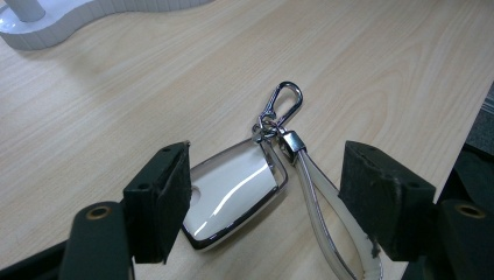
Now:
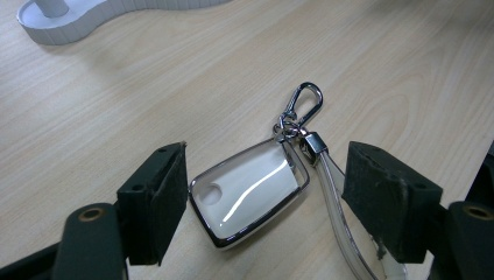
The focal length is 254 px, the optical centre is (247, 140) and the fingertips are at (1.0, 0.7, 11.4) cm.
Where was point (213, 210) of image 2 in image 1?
[192, 212]
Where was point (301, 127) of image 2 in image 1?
[280, 126]
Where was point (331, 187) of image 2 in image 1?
[309, 185]
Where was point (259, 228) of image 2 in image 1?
[238, 228]
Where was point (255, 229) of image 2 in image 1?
[235, 229]
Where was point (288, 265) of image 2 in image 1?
[268, 264]
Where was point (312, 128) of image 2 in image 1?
[292, 127]
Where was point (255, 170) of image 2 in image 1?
[235, 171]
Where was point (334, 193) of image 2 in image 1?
[312, 191]
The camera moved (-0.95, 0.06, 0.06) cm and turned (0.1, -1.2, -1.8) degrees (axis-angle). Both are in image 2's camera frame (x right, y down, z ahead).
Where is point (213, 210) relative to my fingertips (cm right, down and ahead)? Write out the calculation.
Match in image 1: (192, 212)
Lens distortion: small
Without the rotation = (192, 212) rotated by (-0.1, 1.2, 1.8) degrees = (195, 210)
Disparity in x = 195 − 213 = -18 px
Pixels from centre = 195 − 247 = -52 px
Depth = (focal length × move right − pixels from centre × move ahead) / disparity = (254 × (-0.95) − (-52) × 0.06) / (-18) = (-241.3 − (-3.12)) / (-18) = -238.18 / (-18) = 13.2 cm
Right of the camera = (x − centre x) × depth / focal length = (213 − 247) × 13.2 / 254 = -1.8 cm
Down from the camera = (y − centre y) × depth / focal length = (210 − 140) × 13.2 / 254 = 3.6 cm
Offset = (right, down, depth) − fingertips = (-1.8, 3.6, 13.2) − (1.0, 0.7, 11.4) = (-2.8, 2.9, 1.8) cm
If I closed now, would that point be between the fingertips? no
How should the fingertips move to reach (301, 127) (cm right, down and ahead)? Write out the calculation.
Match in image 1: (280, 126)
Lens distortion: small
Without the rotation = (280, 126) rotated by (-0.1, 1.2, 1.8) degrees = (286, 128)
Disparity in x = 286 − 301 = -15 px
Pixels from centre = 286 − 247 = 39 px
Depth = (focal length × move right − pixels from centre × move ahead) / disparity = (254 × (-0.95) − 39 × 0.06) / (-15) = (-241.3 − 2.34) / (-15) = -243.64 / (-15) = 16.2 cm
Right of the camera = (x − centre x) × depth / focal length = (301 − 247) × 16.2 / 254 = 3.4 cm
Down from the camera = (y − centre y) × depth / focal length = (127 − 140) × 16.2 / 254 = -0.8 cm
Offset = (right, down, depth) − fingertips = (3.4, -0.8, 16.2) − (1.0, 0.7, 11.4) = (2.4, -1.5, 4.8) cm
If I closed now, would that point be between the fingertips? no
